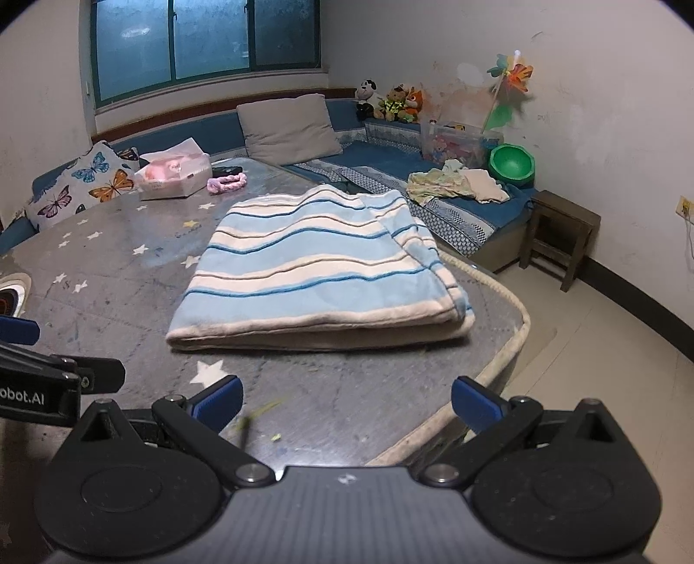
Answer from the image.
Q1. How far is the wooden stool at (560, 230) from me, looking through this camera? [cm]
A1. 131.0 centimetres

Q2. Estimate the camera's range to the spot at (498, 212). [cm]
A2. 119.7 centimetres

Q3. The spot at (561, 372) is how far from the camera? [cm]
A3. 96.9 centimetres

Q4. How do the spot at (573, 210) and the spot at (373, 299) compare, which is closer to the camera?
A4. the spot at (373, 299)

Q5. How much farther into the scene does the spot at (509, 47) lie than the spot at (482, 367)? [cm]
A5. 98.3 centimetres

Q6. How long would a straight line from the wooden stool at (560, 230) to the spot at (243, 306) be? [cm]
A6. 161.0 centimetres

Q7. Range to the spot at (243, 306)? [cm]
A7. 20.7 centimetres

